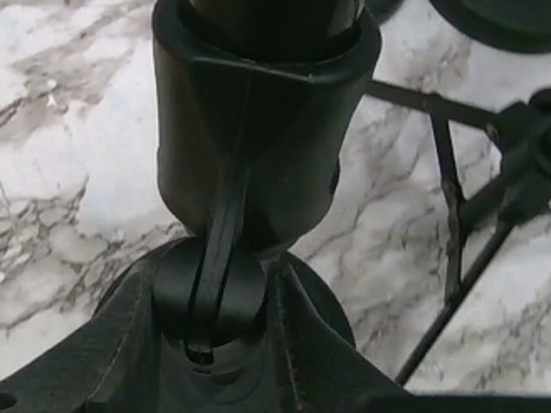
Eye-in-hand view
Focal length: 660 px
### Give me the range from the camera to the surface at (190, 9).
That's 11.1 centimetres.

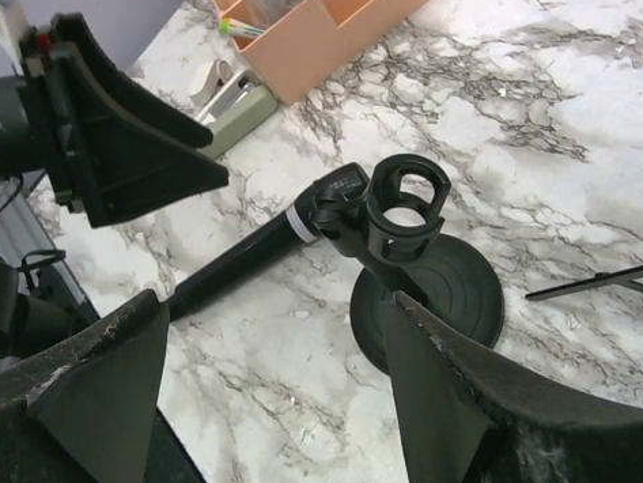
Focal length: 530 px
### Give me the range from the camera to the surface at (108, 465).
That's 10.0 centimetres.

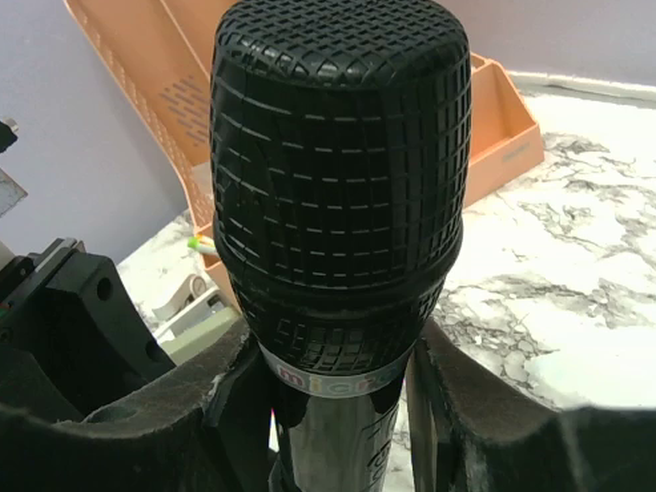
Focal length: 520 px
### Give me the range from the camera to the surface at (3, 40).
That's 59.3 centimetres.

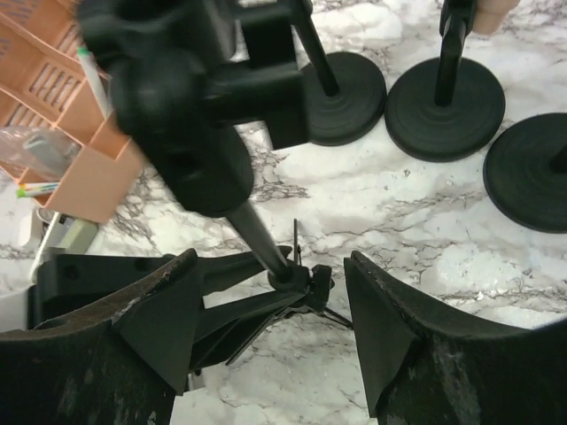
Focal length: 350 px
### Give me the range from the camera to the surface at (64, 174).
That's 39.1 centimetres.

